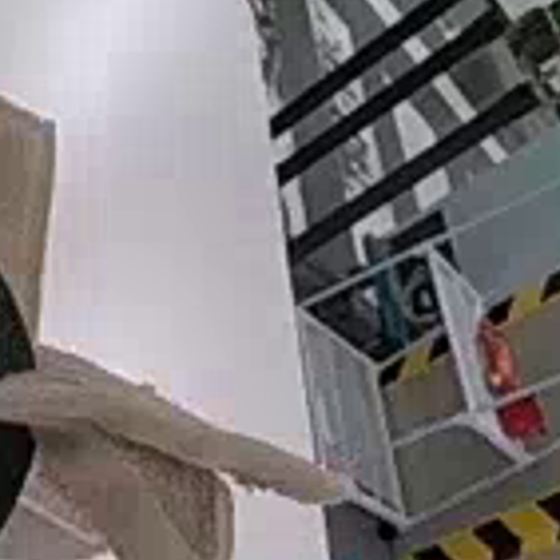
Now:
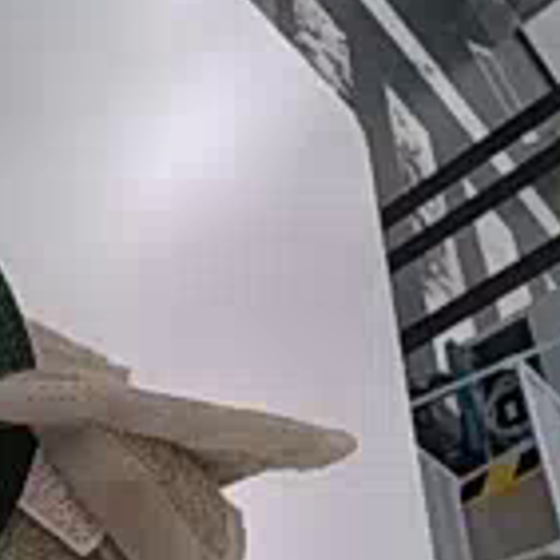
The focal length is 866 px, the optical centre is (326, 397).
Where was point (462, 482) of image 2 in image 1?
[380, 368]
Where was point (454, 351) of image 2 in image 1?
[373, 244]
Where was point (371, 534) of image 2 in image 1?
[243, 330]
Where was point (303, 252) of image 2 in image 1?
[186, 103]
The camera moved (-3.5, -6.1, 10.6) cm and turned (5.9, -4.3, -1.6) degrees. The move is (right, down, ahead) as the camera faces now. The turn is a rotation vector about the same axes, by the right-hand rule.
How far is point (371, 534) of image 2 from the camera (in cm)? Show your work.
Match in image 1: (243, 330)
Lens distortion: small
With the camera's turn undone = (243, 330) rotated by (-5.9, 4.3, 1.6) degrees = (309, 418)
Shift in y = 418 - 534 = -116 px
Pixels from centre = 418 - 397 = 21 px
Depth = (focal length · move down - pixels from centre · move ahead) / shift = (866 · (-6.1) - 21 · 10.6) / (-116) = (-5282.6 - 222.6) / (-116) = -5505.2 / (-116) = 47.5 cm
